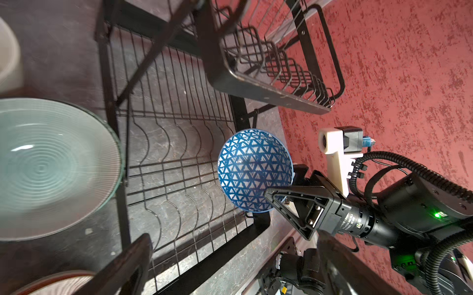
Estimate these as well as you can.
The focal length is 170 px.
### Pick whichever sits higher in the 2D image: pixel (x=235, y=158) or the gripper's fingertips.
pixel (x=235, y=158)

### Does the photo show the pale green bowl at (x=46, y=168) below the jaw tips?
no

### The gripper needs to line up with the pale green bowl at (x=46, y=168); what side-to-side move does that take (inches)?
left by 7.7

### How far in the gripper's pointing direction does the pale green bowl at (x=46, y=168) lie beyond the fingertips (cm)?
8.7

